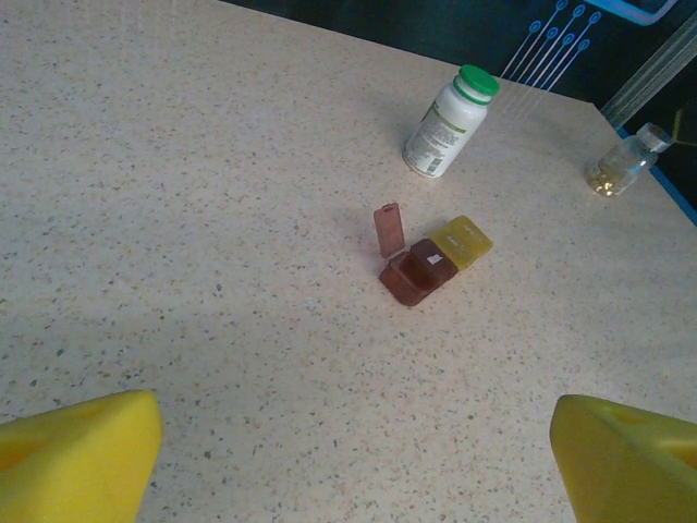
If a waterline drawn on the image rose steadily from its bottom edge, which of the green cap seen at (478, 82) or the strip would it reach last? The green cap.
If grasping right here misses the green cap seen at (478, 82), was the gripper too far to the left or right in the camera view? Left.
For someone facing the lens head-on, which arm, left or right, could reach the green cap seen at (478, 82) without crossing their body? Left.
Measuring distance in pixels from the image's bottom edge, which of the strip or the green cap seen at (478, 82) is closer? The strip.
